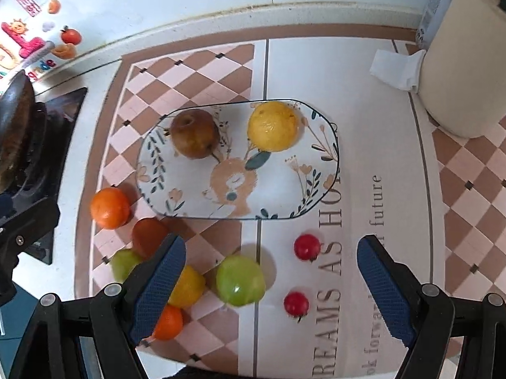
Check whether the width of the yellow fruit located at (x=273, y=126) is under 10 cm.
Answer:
yep
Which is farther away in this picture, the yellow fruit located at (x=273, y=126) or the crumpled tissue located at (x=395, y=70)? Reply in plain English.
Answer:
Comparing the yellow fruit located at (x=273, y=126) with the crumpled tissue located at (x=395, y=70), the object at greater depth is the crumpled tissue.
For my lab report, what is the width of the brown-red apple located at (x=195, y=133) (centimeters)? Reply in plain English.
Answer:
The estimated width of the brown-red apple located at (x=195, y=133) is 6.1 cm.
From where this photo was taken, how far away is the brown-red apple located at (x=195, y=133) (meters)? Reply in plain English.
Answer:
The camera sees the brown-red apple located at (x=195, y=133) at a depth of 0.300 m.
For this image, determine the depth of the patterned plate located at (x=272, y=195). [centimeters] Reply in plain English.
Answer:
From where the picture was taken, the patterned plate located at (x=272, y=195) is about 31.4 cm away.
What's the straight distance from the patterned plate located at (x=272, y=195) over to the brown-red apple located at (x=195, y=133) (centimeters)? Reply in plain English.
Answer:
As the crow flies, the patterned plate located at (x=272, y=195) to the brown-red apple located at (x=195, y=133) is 12.2 cm.
